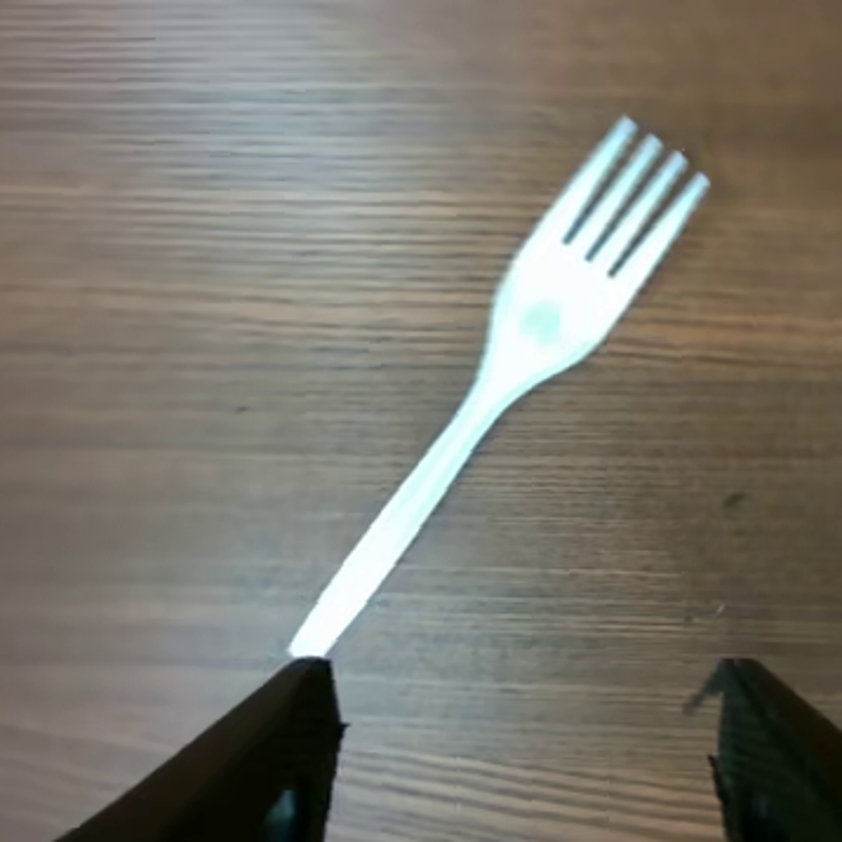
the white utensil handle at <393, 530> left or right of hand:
left
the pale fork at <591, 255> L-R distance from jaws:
right by 0.5 in
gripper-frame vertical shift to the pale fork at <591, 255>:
up by 1.2 in
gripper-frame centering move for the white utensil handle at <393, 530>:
left by 1.4 in / down by 1.7 in
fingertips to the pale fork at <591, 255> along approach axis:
4.0 in
